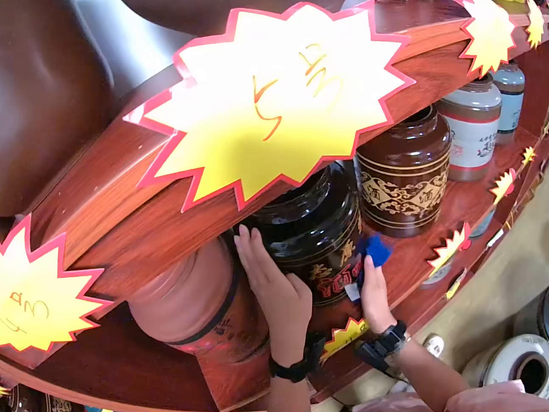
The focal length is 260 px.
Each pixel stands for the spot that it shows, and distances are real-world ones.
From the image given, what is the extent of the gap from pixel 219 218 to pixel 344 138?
86 mm

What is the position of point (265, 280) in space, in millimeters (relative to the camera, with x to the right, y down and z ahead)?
(-12, 93, 321)

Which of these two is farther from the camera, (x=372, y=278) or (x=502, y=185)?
(x=502, y=185)

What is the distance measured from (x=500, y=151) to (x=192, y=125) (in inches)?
36.50

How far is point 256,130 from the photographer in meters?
0.12

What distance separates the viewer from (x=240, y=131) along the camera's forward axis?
0.11 metres

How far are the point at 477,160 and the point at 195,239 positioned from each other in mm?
614

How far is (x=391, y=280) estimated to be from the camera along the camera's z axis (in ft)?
1.47

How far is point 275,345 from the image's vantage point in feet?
1.08

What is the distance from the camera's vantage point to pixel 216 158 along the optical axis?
0.375ft

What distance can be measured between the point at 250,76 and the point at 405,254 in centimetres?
48.8

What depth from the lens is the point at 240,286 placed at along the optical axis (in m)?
0.35

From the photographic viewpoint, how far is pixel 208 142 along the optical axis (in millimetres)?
107

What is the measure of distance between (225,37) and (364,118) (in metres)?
0.09

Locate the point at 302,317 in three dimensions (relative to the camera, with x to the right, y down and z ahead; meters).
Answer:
(0.035, 0.147, 0.319)

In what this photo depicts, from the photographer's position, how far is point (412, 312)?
86.1cm

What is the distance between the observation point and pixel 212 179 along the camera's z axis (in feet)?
0.40

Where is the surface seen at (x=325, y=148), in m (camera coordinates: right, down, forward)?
(0.029, -0.033, 0.144)

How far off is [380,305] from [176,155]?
0.38 m
